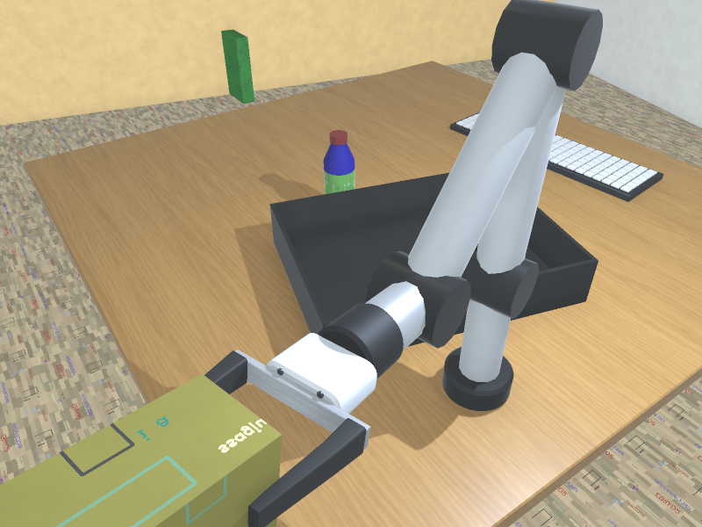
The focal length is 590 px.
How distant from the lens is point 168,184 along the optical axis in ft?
3.769

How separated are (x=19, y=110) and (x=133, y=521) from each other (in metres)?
3.302

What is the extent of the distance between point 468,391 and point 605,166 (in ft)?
2.266

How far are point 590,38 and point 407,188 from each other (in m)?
0.540

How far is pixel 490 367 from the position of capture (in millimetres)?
678

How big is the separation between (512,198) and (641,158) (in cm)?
82.6

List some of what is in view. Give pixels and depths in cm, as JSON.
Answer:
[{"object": "bottle", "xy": [339, 164], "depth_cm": 97.0}]

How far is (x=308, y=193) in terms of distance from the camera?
1.116 metres

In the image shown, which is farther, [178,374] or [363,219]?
[363,219]

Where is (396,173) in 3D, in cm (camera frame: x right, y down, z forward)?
(9.1, -18.1, 117.7)

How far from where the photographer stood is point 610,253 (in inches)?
37.64

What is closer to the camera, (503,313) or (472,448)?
(503,313)

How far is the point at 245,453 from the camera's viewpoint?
11.55 inches

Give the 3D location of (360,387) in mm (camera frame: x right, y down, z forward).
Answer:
(6, 83, 394)

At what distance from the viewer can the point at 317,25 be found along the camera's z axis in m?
3.284

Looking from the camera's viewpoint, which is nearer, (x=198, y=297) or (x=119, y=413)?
(x=198, y=297)

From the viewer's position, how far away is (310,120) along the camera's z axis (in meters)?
1.388

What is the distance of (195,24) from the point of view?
10.039ft
